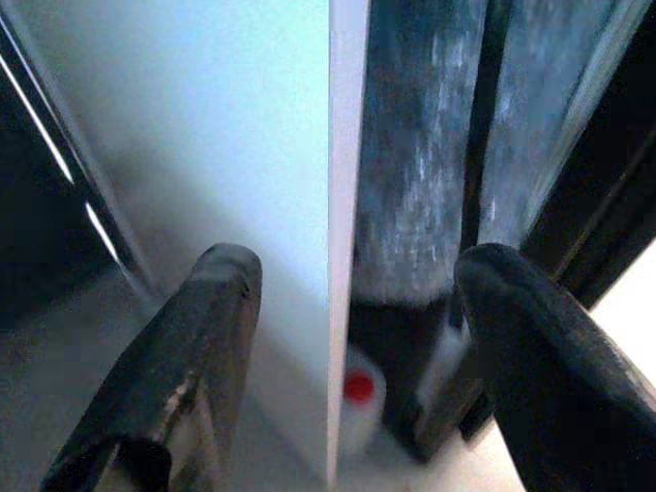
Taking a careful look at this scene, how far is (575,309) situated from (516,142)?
208 mm

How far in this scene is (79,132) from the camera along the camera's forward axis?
604 mm

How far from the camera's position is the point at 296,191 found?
22.8 centimetres

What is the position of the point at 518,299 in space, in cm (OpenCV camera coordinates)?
(3.3, 0.9, 7.3)

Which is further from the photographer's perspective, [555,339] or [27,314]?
[27,314]

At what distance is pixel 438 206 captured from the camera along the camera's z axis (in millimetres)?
277

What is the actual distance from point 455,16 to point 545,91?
0.220 feet

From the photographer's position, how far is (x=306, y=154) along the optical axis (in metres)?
0.203

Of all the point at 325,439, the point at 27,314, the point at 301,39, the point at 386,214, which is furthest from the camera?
the point at 27,314

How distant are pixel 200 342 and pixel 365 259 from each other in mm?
256

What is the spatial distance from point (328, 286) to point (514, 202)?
13.5 cm

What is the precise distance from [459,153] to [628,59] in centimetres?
9.4

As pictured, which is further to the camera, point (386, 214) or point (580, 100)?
point (386, 214)

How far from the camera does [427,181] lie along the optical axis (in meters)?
0.269

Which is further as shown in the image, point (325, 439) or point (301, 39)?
point (325, 439)

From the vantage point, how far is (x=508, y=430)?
78 mm

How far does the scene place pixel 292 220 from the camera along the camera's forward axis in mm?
249

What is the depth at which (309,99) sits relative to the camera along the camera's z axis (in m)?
0.180

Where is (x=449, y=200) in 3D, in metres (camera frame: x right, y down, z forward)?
(0.079, -0.030, 0.273)

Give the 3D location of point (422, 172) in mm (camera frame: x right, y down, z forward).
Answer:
(60, -47, 267)

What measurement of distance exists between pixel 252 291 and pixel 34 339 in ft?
3.376

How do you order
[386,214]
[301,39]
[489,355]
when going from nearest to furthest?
[489,355], [301,39], [386,214]

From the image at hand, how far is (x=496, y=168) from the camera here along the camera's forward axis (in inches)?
10.22
